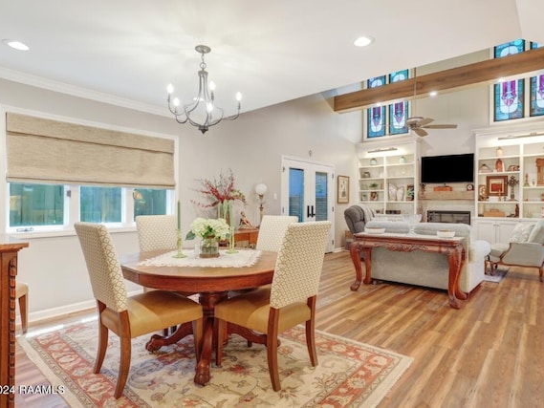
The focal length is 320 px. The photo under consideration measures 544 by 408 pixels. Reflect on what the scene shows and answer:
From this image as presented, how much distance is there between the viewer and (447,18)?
7.07 ft

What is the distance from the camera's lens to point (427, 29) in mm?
2292

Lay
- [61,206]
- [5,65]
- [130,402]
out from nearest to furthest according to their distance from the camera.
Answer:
1. [130,402]
2. [5,65]
3. [61,206]

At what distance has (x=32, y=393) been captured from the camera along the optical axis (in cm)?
199

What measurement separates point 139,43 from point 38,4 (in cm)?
65

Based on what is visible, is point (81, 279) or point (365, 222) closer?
point (81, 279)

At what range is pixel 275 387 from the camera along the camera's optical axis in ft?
6.26

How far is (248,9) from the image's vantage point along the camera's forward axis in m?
2.10

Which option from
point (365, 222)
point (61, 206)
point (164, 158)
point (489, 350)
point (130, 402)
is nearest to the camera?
point (130, 402)

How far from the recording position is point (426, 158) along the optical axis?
7268mm

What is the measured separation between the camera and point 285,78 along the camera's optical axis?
10.7 ft

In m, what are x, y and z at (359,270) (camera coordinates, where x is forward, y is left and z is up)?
(4.19, -1.18, -0.89)

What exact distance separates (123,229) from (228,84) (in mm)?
2137

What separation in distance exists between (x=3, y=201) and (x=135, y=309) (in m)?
2.12

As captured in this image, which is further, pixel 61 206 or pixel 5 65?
pixel 61 206

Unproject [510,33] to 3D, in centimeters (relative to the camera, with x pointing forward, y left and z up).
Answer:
(232, -179, 128)

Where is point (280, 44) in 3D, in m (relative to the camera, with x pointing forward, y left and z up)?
(2.55, -0.07, 1.28)

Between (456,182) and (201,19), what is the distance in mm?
6573

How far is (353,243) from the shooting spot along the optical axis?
13.8ft

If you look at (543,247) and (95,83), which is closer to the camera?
(95,83)

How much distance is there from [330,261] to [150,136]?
3940 mm

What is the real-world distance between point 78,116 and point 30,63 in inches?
27.0

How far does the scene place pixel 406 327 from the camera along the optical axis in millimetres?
2895
